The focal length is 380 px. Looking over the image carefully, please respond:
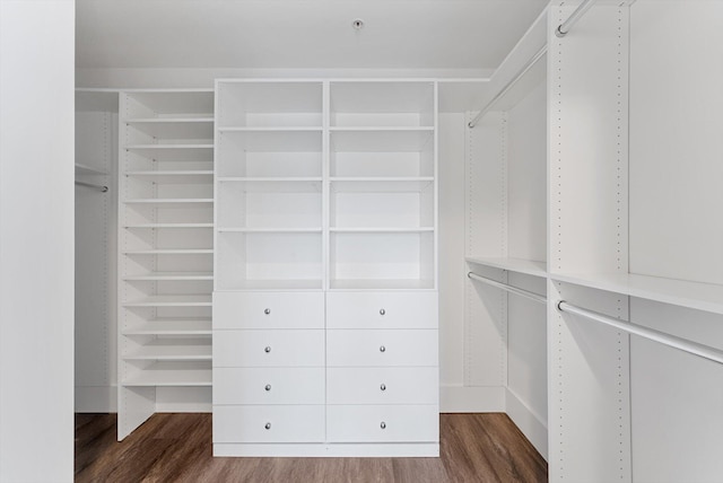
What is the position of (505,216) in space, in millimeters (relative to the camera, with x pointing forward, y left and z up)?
(2736, -1037, 183)

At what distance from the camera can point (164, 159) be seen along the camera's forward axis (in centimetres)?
276

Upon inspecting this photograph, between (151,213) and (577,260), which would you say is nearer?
(577,260)

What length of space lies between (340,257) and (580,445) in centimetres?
175

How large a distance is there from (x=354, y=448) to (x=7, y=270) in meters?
1.97

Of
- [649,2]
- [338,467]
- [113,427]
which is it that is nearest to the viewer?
[649,2]

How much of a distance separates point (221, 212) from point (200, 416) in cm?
151

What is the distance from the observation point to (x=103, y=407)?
9.06 ft

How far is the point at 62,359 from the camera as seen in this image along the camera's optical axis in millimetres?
840

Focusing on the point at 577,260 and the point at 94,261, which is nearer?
the point at 577,260

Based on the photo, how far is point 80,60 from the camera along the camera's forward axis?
8.43 ft

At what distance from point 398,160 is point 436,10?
0.97 meters

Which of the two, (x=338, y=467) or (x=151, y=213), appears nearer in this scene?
(x=338, y=467)

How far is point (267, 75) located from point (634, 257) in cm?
246

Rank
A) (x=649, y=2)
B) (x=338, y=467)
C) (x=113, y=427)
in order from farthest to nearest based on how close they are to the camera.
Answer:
(x=113, y=427) → (x=338, y=467) → (x=649, y=2)

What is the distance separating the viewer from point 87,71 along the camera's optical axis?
2.71 metres

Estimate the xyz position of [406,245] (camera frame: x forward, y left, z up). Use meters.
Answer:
(2.74, -0.32, -0.03)

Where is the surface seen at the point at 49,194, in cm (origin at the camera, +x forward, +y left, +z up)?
(81, 67, 10)

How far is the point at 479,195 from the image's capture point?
275 cm

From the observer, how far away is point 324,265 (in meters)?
2.23

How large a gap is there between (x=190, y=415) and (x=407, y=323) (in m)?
1.74

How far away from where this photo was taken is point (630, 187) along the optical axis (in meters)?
1.48

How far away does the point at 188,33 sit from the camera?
7.36 feet
